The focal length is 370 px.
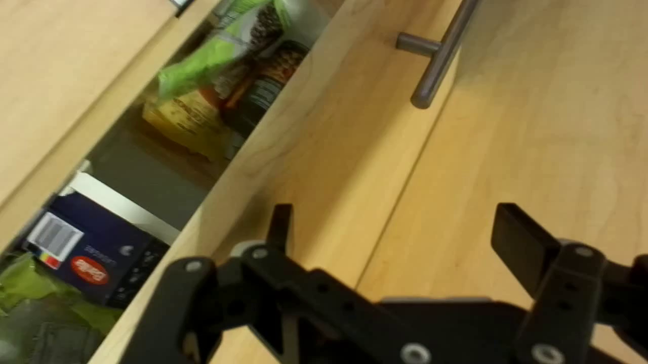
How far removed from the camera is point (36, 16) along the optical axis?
0.876 ft

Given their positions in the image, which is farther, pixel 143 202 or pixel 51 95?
pixel 143 202

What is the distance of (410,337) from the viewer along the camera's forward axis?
7.4cm

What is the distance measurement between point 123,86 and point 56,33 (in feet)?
0.178

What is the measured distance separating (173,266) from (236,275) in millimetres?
18

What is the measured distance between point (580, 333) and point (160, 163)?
593mm

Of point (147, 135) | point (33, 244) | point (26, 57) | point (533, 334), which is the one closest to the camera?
point (533, 334)

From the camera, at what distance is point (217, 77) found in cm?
50.8

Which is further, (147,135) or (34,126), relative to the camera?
(147,135)

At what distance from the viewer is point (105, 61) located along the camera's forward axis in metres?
0.289

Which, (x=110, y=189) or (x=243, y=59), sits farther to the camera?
(x=243, y=59)

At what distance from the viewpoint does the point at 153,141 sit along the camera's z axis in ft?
1.872

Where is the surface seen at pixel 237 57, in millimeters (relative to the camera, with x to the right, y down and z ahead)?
(-107, -151, 445)

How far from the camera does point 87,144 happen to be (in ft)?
0.965

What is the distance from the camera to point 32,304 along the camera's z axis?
33.5 centimetres

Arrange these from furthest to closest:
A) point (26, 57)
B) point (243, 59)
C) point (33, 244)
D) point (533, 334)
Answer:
point (243, 59) > point (33, 244) > point (26, 57) > point (533, 334)

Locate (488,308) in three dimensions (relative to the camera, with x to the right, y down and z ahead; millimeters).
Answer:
(41, 32, 95)

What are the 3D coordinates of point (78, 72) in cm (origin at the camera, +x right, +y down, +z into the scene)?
(-18.6, -8.3, 28.0)

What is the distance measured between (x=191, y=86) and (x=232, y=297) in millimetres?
386

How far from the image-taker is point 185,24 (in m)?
0.327

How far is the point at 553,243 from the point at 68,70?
1.067ft

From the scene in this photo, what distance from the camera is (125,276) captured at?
0.319 m

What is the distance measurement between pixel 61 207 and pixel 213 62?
206 mm
